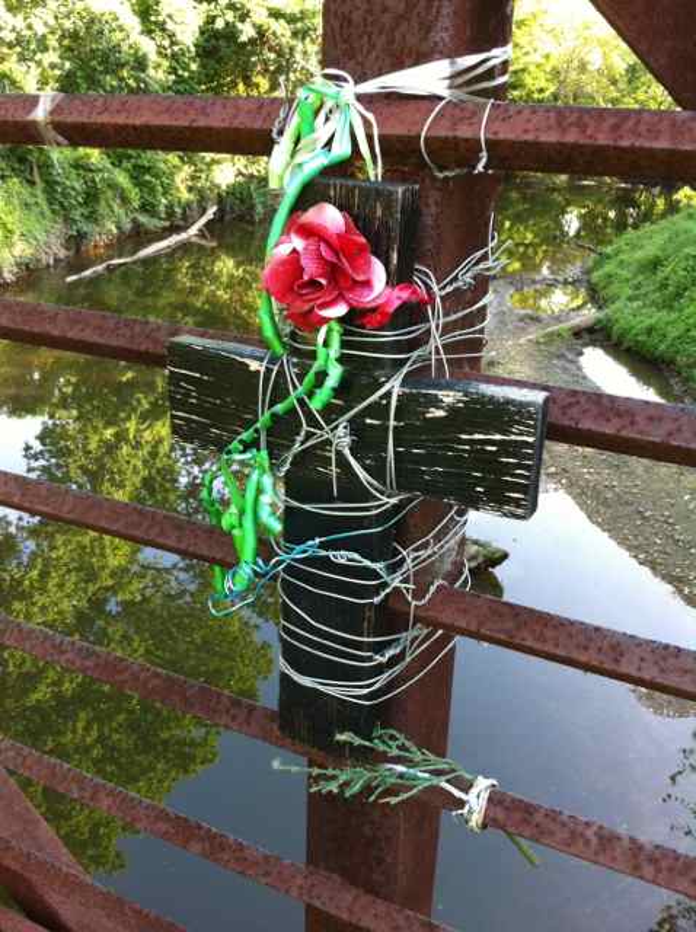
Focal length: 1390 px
[request] 20 centimetres wide hole, the wooden cross at (427, 462) pass or not
(A) No (B) Yes
[reply] A
[request] 11 centimetres wide hole, the green pine sprig at (390, 776) pass or not
(A) Yes (B) No
[reply] A
[request] Which of these is bigger in the real scene: the green pine sprig at (390, 776) or the wooden cross at (427, 462)?
(A) the wooden cross (B) the green pine sprig
[reply] A
[request] Whats the length of the cross arm at (422, 427)
(A) 14 centimetres (B) 58 centimetres (C) 116 centimetres (D) 28 centimetres
[reply] D
[request] How far from the camera would you say the wooden cross at (427, 462) is?
(A) 55 centimetres (B) 105 centimetres
[reply] B
[request] Can you tell how far the cross arm at (422, 427) is from the camera?
(A) 198 centimetres (B) 104 centimetres
[reply] B
